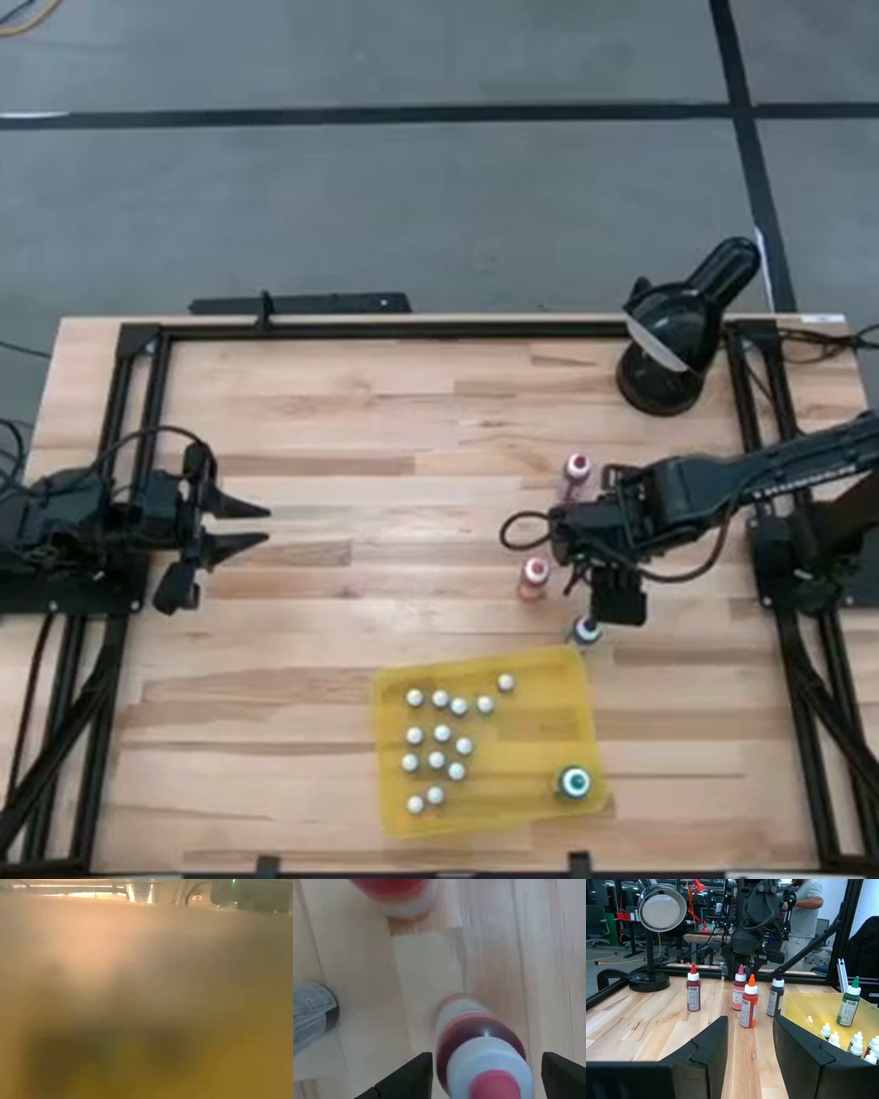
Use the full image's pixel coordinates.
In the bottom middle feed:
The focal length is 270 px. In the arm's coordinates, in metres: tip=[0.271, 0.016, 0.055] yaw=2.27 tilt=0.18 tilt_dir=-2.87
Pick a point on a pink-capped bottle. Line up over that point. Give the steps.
Pink-capped bottle: at (482, 1068)
Spot straight below the gripper: (487, 1061)
Offset right in the picture: about -0.006 m
Offset up in the picture: about 0.008 m (measured in the arm's xy plane; from this camera angle, the point appears below the landing spot)
Picture right, in the arm's axes = (cos(yaw), sin(yaw)) = (cos(2.27), sin(2.27)) = (-0.644, 0.765)
Picture up, in the arm's axes = (-sin(yaw), cos(yaw)) = (-0.765, -0.644)
Move = offset right * picture right + offset up * picture up = -0.006 * (-0.644, 0.765) + 0.008 * (-0.765, -0.644) = (-0.002, -0.010) m
Goal = tip + move = (0.271, 0.016) + (-0.002, -0.010) = (0.269, 0.006) m
Length of the move = sqrt((-0.002)^2 + (-0.010)^2) = 0.010 m
Lined up already (within 0.02 m)? 0.010 < 0.02, so yes
